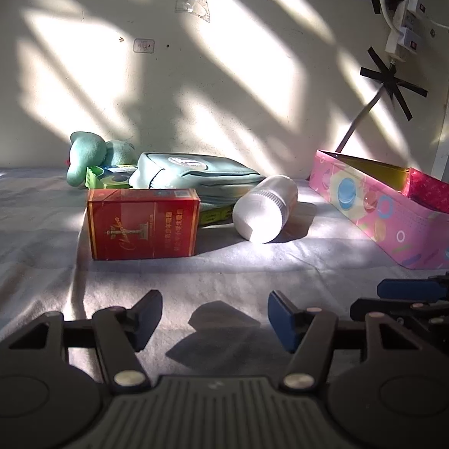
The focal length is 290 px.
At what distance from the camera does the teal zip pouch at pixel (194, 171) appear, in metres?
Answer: 0.276 m
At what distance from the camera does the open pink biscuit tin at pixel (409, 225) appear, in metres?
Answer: 0.259 m
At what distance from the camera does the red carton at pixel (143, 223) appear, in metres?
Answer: 0.221 m
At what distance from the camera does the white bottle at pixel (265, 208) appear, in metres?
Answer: 0.267 m
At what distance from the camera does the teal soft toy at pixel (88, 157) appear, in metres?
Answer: 0.352 m
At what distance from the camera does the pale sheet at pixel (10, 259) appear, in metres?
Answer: 0.200 m
